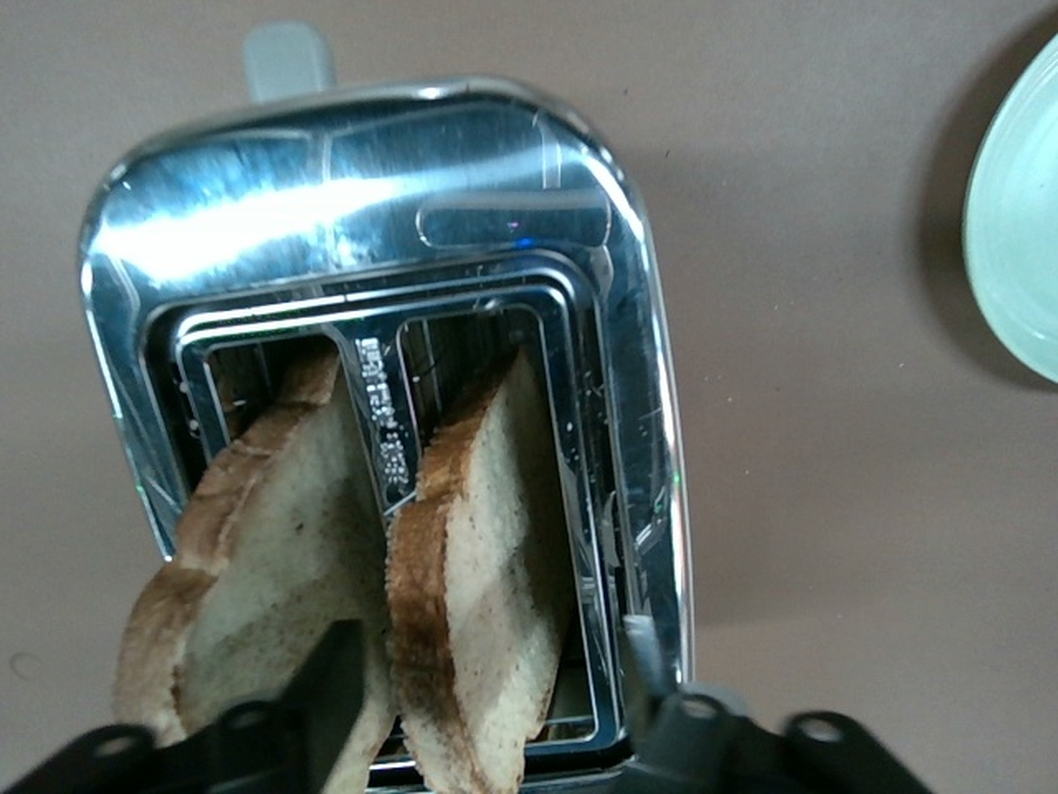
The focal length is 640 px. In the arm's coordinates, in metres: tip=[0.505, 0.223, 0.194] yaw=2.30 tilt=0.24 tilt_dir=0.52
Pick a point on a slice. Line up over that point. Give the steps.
Slice: pixel (480, 579)
Spot straight below the gripper: (493, 646)
Error right in the picture ~ -0.002 m
Error up in the picture ~ 0.020 m
Picture right, in the arm's axes = (cos(yaw), sin(yaw)) = (cos(2.30), sin(2.30)) = (-0.666, 0.746)
Picture up, in the arm's axes = (-sin(yaw), cos(yaw)) = (-0.746, -0.666)
Move = error right * picture right + error up * picture up = -0.002 * (-0.666, 0.746) + 0.020 * (-0.746, -0.666) = (-0.014, -0.015) m
New position = tip + move = (0.505, 0.223) + (-0.014, -0.015) = (0.491, 0.208) m
Length of the move = sqrt((-0.014)**2 + (-0.015)**2) = 0.021 m
Already lined up (within 0.02 m)? 0.021 >= 0.02, so no
